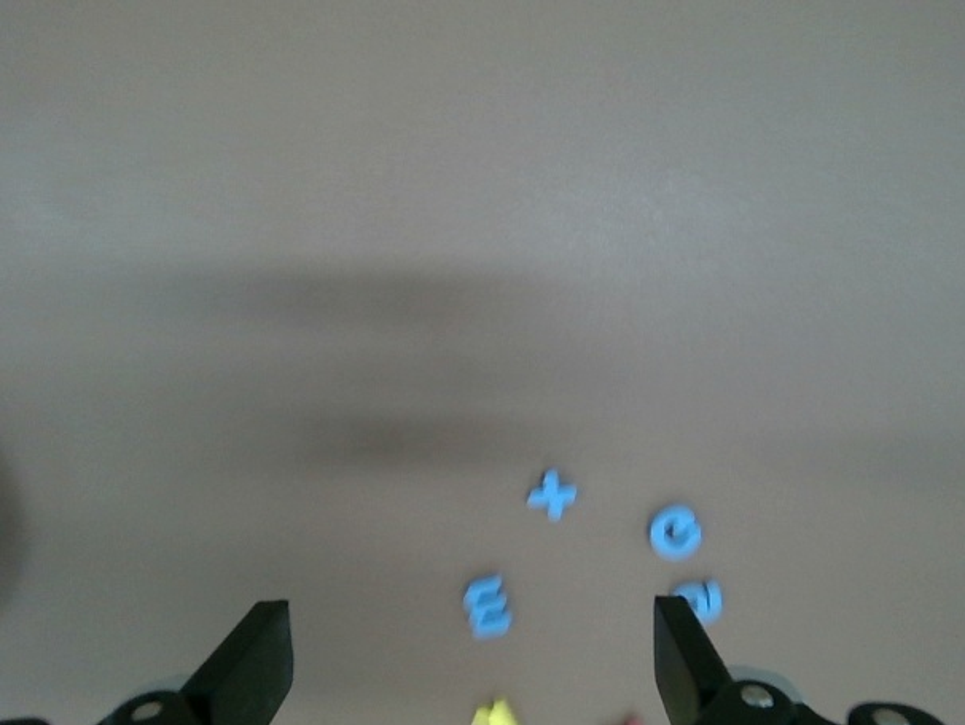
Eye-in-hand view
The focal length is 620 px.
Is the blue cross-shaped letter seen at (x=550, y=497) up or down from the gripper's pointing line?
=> down
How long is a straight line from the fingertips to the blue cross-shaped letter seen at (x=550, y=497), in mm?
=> approximately 242 millimetres
